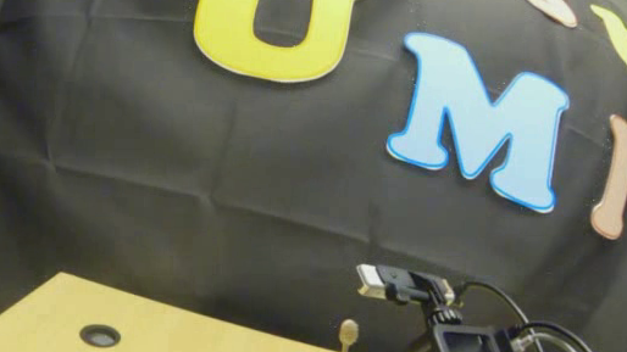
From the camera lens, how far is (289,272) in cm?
75.1

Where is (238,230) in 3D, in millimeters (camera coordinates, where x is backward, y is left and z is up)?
(-737, 145, -121)

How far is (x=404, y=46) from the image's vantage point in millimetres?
769

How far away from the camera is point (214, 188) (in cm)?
72.9

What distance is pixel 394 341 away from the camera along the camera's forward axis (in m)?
0.789

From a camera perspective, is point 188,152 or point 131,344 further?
point 188,152

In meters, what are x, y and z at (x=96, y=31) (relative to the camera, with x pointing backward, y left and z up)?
(-0.695, 0.405, 0.381)

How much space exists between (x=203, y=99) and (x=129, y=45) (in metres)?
0.205

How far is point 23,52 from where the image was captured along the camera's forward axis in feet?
2.194

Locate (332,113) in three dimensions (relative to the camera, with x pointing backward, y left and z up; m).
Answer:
(-0.757, -0.043, 0.136)

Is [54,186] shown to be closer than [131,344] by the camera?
No

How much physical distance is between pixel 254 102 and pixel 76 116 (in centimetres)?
36.2

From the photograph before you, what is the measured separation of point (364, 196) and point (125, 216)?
475 millimetres

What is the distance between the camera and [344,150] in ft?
2.482

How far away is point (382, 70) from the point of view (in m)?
0.766

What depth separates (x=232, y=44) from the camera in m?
0.726

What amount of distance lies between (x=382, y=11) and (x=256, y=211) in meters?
0.555

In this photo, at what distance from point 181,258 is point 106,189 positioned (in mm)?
222

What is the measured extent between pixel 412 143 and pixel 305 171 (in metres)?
0.230

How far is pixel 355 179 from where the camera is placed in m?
0.758

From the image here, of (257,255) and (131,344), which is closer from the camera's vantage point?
(131,344)
